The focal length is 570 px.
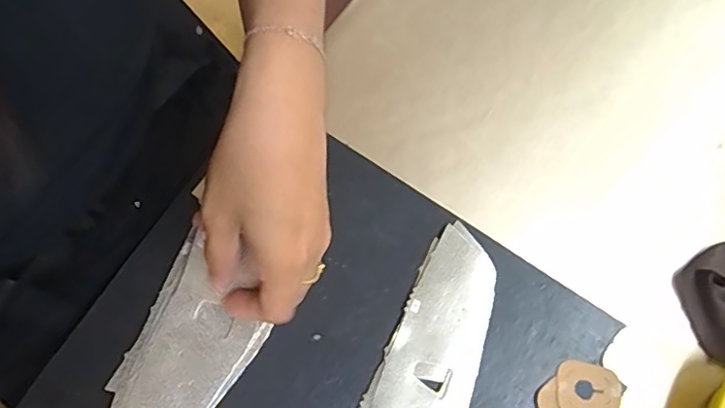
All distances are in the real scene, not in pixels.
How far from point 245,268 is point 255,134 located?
0.307 feet

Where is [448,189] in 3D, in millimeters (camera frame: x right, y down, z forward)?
(61, -10, 404)

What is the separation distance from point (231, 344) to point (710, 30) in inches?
16.46

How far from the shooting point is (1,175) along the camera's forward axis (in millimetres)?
225

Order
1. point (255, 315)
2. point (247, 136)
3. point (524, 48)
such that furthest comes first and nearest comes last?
1. point (524, 48)
2. point (255, 315)
3. point (247, 136)

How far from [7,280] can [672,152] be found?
17.82 inches

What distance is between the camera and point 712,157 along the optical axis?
16.25 inches

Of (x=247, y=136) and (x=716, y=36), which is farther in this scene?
(x=716, y=36)

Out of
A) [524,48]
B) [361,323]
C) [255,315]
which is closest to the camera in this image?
[255,315]

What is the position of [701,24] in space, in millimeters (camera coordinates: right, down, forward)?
(260, -137, 437)

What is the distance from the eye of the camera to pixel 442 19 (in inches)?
16.92

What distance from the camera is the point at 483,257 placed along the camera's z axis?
14.27 inches

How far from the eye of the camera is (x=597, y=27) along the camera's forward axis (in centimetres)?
43.7

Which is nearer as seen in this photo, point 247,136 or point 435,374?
point 247,136

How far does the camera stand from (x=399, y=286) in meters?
0.362

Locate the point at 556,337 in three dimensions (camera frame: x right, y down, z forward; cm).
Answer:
(12.3, 8.4, 35.5)

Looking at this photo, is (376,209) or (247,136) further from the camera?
(376,209)

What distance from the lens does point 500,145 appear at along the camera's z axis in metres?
0.412

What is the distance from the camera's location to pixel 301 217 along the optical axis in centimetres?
28.0

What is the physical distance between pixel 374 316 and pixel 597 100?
0.233 m

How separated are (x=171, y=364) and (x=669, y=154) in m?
0.369

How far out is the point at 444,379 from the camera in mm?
345

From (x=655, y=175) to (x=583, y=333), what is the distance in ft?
0.448
